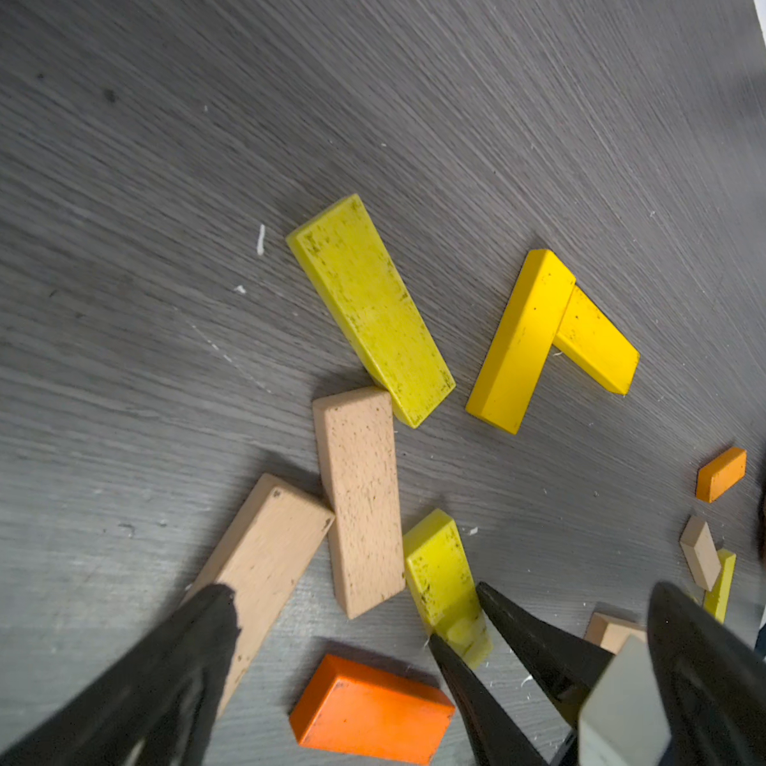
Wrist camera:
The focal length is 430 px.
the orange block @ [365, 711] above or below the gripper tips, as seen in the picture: Below.
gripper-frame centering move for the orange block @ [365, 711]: Left: 2.9 cm; down: 12.7 cm.
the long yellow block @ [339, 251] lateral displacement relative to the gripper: Left: 3.2 cm.
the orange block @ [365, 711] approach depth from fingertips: 4.4 cm.
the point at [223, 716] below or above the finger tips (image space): Below.
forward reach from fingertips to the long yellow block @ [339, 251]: 9.5 cm.
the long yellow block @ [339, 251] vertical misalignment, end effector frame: Up: 5.4 cm.
